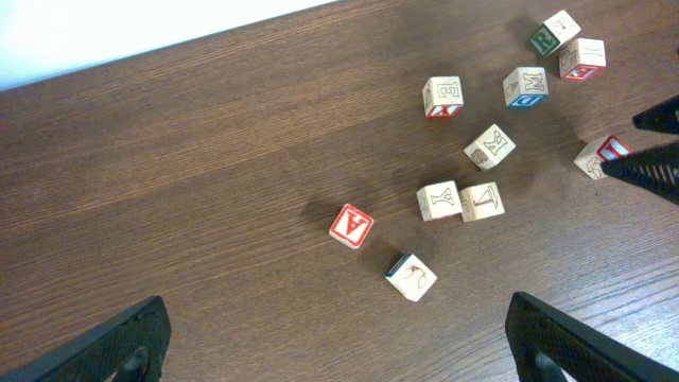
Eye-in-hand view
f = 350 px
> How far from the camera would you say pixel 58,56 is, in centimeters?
33.7 centimeters from the camera.
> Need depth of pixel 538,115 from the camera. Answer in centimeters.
The depth is 37.9 centimeters.
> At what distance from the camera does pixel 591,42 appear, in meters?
Somewhere near 0.365 meters.
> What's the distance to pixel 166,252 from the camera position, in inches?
That's 12.7 inches.
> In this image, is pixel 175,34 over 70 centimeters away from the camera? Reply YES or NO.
NO.
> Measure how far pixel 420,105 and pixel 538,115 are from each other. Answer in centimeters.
Looks like 13.3 centimeters.
